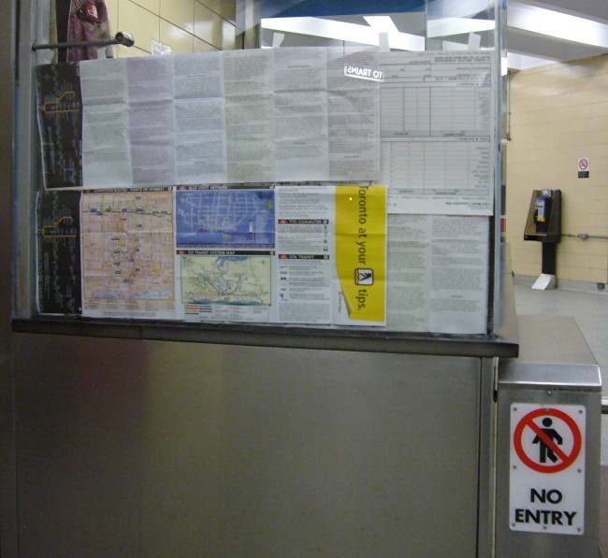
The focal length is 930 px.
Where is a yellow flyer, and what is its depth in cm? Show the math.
Pixel: (362, 251)
Opposite edges: (358, 186), (365, 321)
Span in the image = sqrt((365 - 358)^2 + (321 - 186)^2) = 135 px
Actual span: about 23.1 cm
Distance = focal length * actual span / span in the image = 930 * 23.1 / 135 = 159.1 cm
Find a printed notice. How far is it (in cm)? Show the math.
Pixel: (209, 118)
Opposite edges: (41, 123), (378, 115)
Span in the image = sqrt((378 - 41)^2 + (123 - 115)^2) = 337 px
Actual span: about 59.5 cm
Distance = focal length * actual span / span in the image = 930 * 59.5 / 337 = 164.2 cm
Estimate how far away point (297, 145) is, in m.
1.608
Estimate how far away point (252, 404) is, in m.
1.625
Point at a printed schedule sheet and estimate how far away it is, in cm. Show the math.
Pixel: (438, 132)
Opposite edges: (434, 53), (441, 212)
Span in the image = sqrt((441 - 434)^2 + (212 - 53)^2) = 159 px
Actual span: about 26.6 cm
Distance = focal length * actual span / span in the image = 930 * 26.6 / 159 = 155.6 cm
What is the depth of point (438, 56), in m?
1.554
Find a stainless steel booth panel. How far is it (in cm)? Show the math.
Pixel: (242, 450)
Opposite edges: (18, 442), (478, 457)
Span in the image = sqrt((478 - 18)^2 + (457 - 442)^2) = 460 px
Actual span: about 80.9 cm
Distance = focal length * actual span / span in the image = 930 * 80.9 / 460 = 163.6 cm
